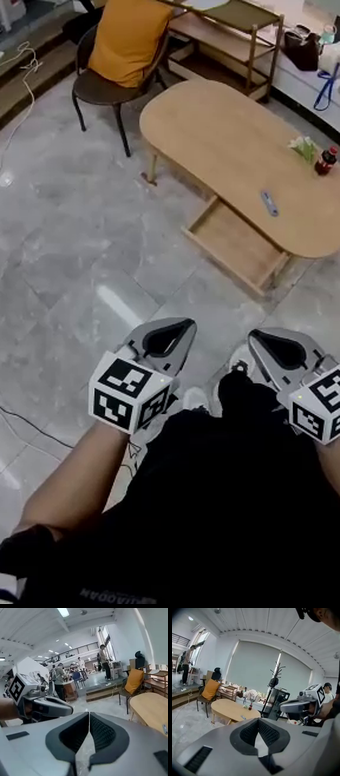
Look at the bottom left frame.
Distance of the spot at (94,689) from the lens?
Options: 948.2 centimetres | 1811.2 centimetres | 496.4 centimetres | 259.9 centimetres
259.9 centimetres
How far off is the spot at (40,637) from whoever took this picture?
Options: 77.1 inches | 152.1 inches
77.1 inches
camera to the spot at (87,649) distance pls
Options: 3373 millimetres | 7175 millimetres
3373 millimetres
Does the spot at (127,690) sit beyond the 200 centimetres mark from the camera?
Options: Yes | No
No
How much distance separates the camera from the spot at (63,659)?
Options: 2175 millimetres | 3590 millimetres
3590 millimetres
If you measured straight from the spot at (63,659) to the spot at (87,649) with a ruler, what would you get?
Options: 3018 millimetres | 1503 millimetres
1503 millimetres
